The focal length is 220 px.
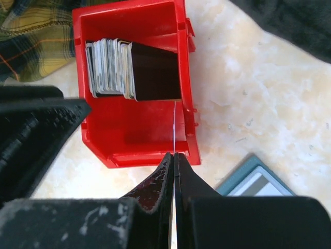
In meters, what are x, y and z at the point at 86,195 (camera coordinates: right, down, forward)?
(-0.116, 0.104, 0.334)

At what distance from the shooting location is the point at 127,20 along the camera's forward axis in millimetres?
247

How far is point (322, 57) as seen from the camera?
0.242 metres

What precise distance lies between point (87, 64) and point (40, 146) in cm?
12.7

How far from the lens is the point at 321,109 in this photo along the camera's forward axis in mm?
255

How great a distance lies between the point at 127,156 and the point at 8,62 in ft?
0.628

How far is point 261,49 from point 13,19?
28.4 cm

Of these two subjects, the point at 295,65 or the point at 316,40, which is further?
the point at 295,65

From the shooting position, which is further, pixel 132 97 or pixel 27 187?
pixel 132 97

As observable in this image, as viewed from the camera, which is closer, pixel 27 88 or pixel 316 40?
pixel 27 88

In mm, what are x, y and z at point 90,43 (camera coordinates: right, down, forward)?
(-79, -86, 243)

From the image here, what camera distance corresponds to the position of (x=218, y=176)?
0.287m

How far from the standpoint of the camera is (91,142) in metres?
0.247

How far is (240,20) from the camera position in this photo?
0.274 m

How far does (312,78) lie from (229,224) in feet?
0.950

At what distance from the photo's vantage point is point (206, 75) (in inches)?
11.29

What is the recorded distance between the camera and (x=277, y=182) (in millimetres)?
260
